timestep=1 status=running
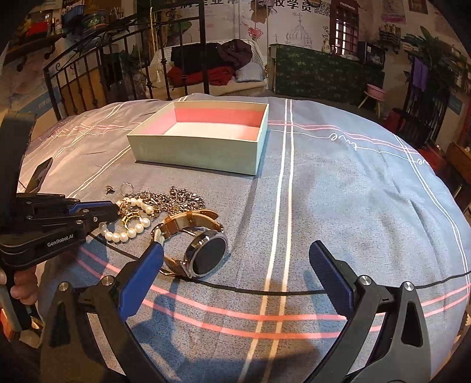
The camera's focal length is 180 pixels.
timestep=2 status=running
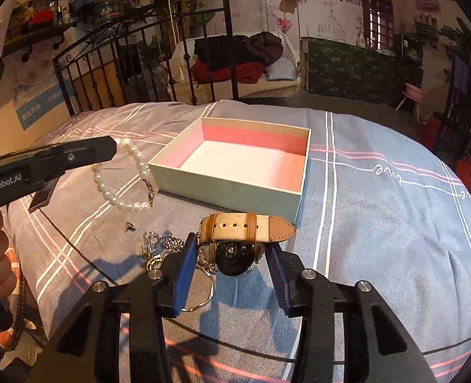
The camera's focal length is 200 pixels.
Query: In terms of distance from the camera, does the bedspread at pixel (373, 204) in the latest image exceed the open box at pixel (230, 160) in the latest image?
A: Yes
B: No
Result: B
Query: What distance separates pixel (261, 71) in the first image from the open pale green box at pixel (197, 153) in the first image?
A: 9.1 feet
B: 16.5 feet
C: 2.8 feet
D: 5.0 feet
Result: D
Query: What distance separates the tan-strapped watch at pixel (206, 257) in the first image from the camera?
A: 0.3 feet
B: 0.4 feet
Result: B
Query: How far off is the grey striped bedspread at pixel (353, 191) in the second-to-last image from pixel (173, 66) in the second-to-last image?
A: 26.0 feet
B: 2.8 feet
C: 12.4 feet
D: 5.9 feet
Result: D
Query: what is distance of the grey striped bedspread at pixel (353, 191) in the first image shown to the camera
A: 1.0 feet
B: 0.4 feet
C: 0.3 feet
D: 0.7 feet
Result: D
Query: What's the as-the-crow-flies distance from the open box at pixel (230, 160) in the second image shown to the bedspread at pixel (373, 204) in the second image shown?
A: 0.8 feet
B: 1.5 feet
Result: A
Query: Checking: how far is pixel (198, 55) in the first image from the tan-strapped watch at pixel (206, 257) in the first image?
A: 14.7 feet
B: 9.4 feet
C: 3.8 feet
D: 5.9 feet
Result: D
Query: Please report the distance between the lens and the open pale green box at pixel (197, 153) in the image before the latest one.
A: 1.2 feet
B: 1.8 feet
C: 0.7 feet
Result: C
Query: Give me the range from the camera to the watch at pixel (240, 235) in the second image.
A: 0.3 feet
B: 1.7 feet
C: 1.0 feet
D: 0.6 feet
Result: A
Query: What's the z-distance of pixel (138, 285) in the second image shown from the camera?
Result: 0.2 feet
